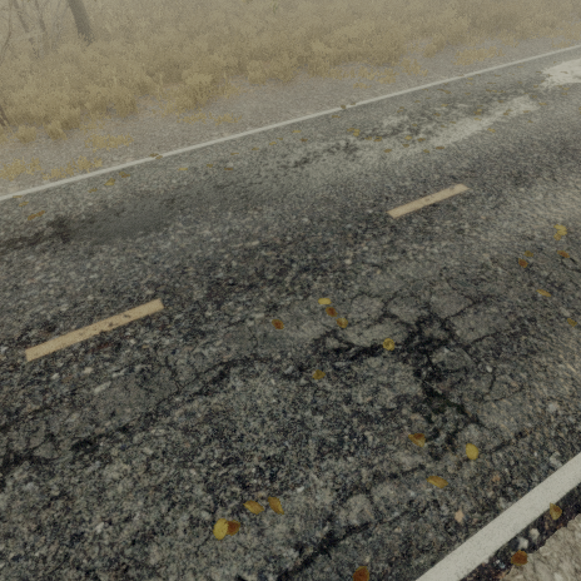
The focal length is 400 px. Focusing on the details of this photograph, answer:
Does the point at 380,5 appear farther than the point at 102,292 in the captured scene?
Yes

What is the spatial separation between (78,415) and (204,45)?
1085cm

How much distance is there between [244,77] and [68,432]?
995cm

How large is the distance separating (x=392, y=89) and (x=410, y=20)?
230 inches

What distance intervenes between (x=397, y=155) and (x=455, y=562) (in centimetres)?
619

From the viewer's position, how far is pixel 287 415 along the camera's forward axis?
12.1 ft

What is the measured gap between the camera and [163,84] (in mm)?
10648

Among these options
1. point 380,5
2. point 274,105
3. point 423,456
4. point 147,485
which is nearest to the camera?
point 147,485

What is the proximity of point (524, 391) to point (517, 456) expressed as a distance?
28.6 inches

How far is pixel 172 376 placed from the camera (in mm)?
3908

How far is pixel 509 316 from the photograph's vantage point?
4.75m

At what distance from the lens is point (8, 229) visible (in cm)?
559

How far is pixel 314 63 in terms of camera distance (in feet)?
35.0

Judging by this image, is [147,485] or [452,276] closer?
[147,485]

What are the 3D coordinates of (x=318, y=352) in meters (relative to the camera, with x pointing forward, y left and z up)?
(4.22, -0.29, -0.67)

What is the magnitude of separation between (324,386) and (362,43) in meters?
11.9

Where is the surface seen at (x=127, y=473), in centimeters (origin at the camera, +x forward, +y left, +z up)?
(321, 140, -158)

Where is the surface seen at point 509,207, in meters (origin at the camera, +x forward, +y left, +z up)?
(6.27, -3.18, 1.18)

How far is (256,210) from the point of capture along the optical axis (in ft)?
19.7

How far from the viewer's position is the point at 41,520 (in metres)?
2.91

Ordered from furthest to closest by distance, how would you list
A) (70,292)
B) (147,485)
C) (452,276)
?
(452,276), (70,292), (147,485)

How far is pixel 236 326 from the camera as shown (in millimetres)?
4414

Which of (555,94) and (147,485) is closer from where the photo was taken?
(147,485)
